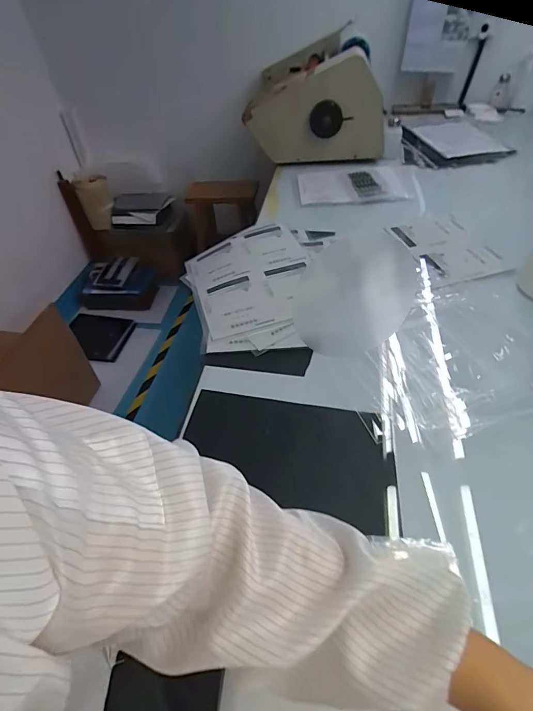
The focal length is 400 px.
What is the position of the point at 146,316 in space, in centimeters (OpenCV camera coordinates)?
(-67.1, -21.9, 223.6)

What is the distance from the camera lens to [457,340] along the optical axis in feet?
2.344

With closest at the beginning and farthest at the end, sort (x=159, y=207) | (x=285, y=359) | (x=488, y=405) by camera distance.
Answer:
(x=488, y=405)
(x=285, y=359)
(x=159, y=207)

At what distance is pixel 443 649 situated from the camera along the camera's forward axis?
22.7 cm

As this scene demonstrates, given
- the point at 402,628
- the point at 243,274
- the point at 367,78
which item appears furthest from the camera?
the point at 367,78

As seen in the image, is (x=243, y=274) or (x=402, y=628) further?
(x=243, y=274)

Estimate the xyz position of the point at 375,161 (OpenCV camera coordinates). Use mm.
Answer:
(373, -663, 1362)

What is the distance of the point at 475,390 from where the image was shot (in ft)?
2.099

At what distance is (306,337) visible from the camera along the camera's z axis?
75.3 centimetres

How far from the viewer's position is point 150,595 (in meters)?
0.204

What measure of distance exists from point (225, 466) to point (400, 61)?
1.979 meters

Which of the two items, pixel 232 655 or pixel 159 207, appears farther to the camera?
pixel 159 207

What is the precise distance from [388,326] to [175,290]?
168.2 cm

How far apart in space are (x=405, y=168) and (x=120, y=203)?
1.521 m

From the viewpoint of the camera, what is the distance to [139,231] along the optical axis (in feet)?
7.637

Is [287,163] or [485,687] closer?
[485,687]

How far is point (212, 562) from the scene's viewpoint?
263 millimetres

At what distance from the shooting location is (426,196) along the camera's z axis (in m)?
1.430

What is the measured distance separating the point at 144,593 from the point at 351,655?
0.432 ft

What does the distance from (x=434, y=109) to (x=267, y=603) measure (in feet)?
6.690

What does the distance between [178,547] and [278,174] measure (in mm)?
1345

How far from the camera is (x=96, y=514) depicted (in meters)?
0.189

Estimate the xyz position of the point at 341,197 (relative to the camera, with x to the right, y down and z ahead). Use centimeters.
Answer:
(21.4, -44.9, 113.4)
